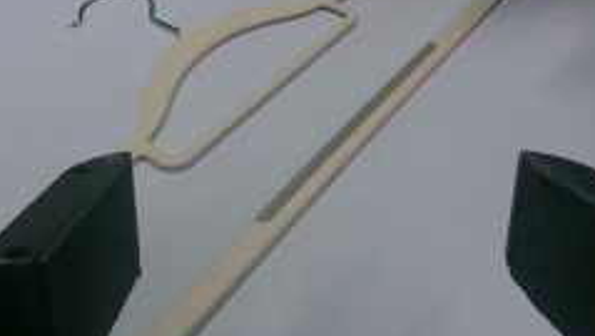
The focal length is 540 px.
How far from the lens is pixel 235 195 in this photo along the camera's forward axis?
24.1 centimetres

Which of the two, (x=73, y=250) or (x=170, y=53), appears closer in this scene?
(x=73, y=250)

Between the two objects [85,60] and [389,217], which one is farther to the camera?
[85,60]

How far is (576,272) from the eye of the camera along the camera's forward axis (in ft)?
0.28

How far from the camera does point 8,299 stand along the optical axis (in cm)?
6.7

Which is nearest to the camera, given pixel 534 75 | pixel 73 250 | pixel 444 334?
pixel 73 250

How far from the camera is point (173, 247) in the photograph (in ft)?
0.74

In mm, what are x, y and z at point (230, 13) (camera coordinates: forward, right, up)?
(329, -42, 95)

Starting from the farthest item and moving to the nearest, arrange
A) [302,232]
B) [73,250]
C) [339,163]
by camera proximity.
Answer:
1. [339,163]
2. [302,232]
3. [73,250]

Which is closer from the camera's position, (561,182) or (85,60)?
(561,182)

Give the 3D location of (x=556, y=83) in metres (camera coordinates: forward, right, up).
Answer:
(0.285, 0.136, 0.045)

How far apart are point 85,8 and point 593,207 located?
33.2 centimetres

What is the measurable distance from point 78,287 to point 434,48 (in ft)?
0.87

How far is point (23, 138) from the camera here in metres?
0.27

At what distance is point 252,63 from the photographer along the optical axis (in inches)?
11.79

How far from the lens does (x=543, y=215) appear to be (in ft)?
0.30

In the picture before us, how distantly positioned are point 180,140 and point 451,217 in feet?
0.43

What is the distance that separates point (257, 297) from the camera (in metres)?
0.21

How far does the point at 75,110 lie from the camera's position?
0.28 metres

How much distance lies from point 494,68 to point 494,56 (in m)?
0.01

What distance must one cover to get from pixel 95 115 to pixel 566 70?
25.0 cm

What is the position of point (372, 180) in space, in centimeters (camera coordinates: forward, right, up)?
(24.5, 3.3, -0.5)

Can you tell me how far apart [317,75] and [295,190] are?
0.08 metres
